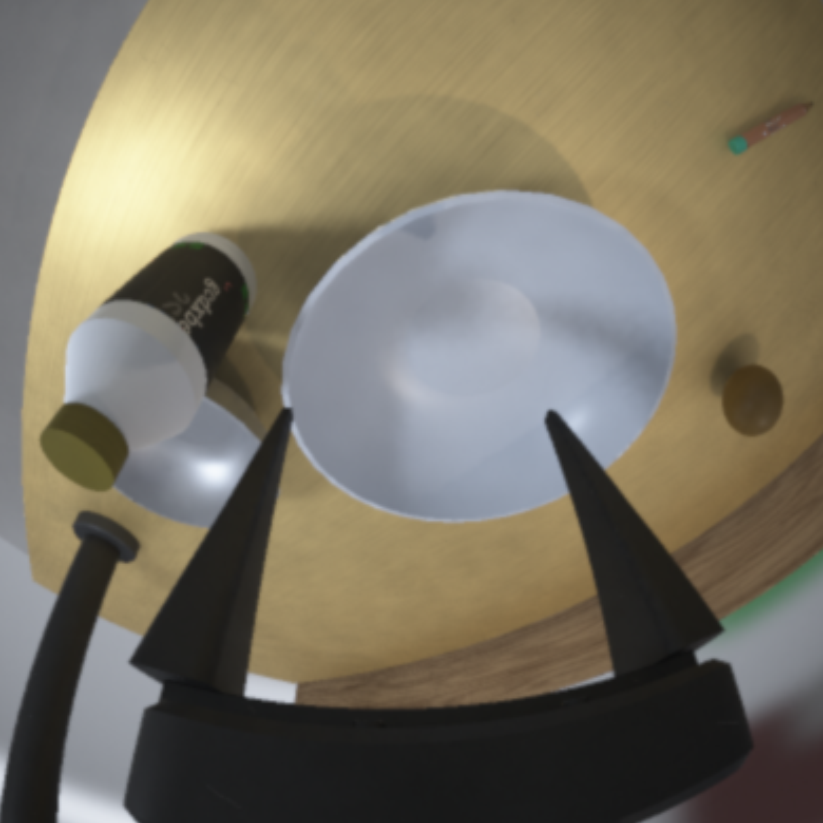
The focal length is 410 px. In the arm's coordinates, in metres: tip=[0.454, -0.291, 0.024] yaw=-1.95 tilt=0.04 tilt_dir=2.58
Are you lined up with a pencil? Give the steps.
Pencil: pixel (760, 129)
Where the gripper would land: (409, 297)
Error right in the image ≈ 0.207 m
Error up in the image ≈ 0.131 m
Image right, in the arm's axes = (cos(yaw), sin(yaw)) = (cos(-1.95), sin(-1.95)) = (-0.370, -0.929)
Image up, in the arm's axes = (-sin(yaw), cos(yaw)) = (0.929, -0.370)
Move = error right × image right + error up × image up = 0.207 × (-0.370, -0.929) + 0.131 × (0.929, -0.370) = (0.045, -0.241) m
Target = tip + move = (0.454, -0.291) + (0.045, -0.241) = (0.499, -0.532) m
Length of the move = √(0.045² + (-0.241)²) = 0.245 m
Lined up (within 0.02 m)? 0.245 ≥ 0.02, so no
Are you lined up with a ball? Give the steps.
Ball: pixel (752, 399)
Where the gripper would land: (409, 297)
Error right in the image ≈ 0.258 m
Error up in the image ≈ -0.043 m
Image right, in the arm's axes = (cos(yaw), sin(yaw)) = (cos(-1.95), sin(-1.95)) = (-0.370, -0.929)
Image up, in the arm's axes = (-sin(yaw), cos(yaw)) = (0.929, -0.370)
Move = error right × image right + error up × image up = 0.258 × (-0.370, -0.929) + (-0.043) × (0.929, -0.370) = (-0.135, -0.224) m
Target = tip + move = (0.454, -0.291) + (-0.135, -0.224) = (0.319, -0.515) m
Length of the move = √((-0.135)² + (-0.224)²) = 0.262 m
Lined up (within 0.02 m)? 0.262 ≥ 0.02, so no
